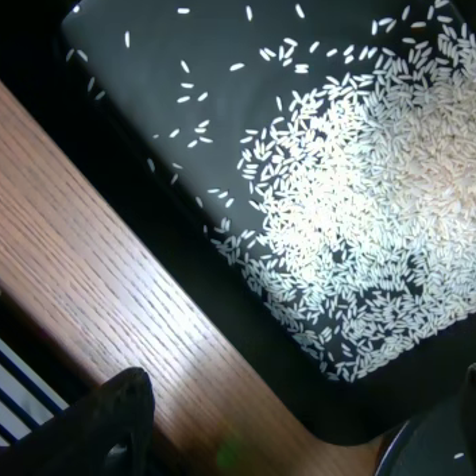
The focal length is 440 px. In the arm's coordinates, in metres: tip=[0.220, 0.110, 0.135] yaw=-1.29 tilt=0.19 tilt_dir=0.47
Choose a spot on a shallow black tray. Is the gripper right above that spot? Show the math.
Shallow black tray: pixel (128, 180)
Going straight down, the gripper lands at: (313, 226)
Gap right in the image ≈ -0.093 m
Gap up in the image ≈ 0.025 m
Image right, in the arm's axes = (cos(yaw), sin(yaw)) = (cos(-1.29), sin(-1.29)) = (0.277, -0.961)
Image up, in the arm's axes = (-sin(yaw), cos(yaw)) = (0.961, 0.277)
Move = gap right × image right + gap up × image up = -0.093 × (0.277, -0.961) + 0.025 × (0.961, 0.277) = (-0.002, 0.096) m
Goal = tip + move = (0.220, 0.110) + (-0.002, 0.096) = (0.218, 0.206) m
Length of the move = √((-0.002)² + 0.096²) = 0.096 m
Lined up (within 0.02 m)? 0.096 ≥ 0.02, so no
